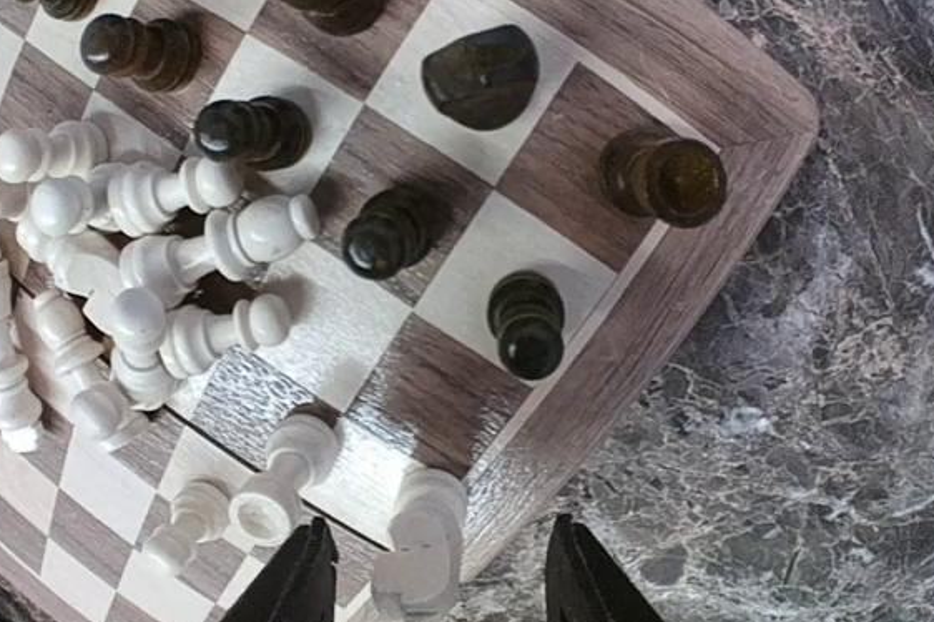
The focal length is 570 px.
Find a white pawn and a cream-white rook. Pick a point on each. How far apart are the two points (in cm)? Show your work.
White pawn: at (417, 576), depth ~ 9.0 cm
Cream-white rook: at (271, 228), depth ~ 10.3 cm
Offset in the image plane ~ 6.7 cm
Depth offset = 10.3 - 9.0 = 1.3 cm
Distance = sqrt(offset in the image plane**2 + depth offset**2) = sqrt(6.7**2 + 1.3**2) = 6.8 cm
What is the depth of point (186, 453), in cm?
13.1
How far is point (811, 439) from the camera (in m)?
0.14
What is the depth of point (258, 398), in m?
0.12
